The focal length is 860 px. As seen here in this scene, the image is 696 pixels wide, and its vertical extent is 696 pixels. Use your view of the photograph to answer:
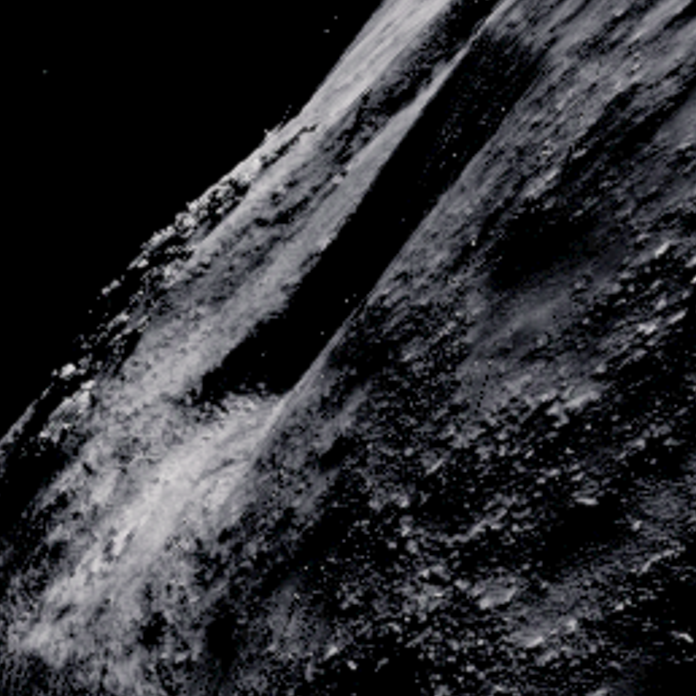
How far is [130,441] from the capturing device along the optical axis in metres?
22.9

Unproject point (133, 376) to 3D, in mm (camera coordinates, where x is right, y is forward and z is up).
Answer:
(-7382, 28824, -1011)

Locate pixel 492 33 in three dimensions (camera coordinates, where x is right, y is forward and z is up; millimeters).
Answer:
(1878, 13365, 4274)

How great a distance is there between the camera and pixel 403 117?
69.0ft

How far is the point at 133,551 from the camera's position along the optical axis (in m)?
13.7

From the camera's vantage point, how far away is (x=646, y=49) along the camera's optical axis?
6.72m

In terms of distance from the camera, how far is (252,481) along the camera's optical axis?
9928 mm

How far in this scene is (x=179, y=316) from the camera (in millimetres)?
29731

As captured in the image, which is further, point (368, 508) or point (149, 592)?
point (149, 592)

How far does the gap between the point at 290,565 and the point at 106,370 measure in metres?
27.2

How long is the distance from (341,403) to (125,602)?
5105 millimetres

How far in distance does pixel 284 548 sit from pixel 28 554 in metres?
18.7

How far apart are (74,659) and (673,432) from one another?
1019cm

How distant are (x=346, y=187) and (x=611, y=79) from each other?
15126 mm

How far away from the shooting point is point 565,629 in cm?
347

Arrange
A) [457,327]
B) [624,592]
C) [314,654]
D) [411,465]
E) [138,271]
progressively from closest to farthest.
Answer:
[624,592] → [314,654] → [411,465] → [457,327] → [138,271]

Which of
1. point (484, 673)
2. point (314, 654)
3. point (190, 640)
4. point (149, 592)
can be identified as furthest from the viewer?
point (149, 592)

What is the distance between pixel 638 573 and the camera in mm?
3324

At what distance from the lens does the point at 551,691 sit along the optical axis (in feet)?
10.8

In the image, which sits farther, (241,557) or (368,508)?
(241,557)

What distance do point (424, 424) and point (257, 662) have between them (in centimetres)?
217

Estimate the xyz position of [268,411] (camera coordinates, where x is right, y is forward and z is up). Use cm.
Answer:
(-143, 1486, -114)

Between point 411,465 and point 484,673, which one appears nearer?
point 484,673
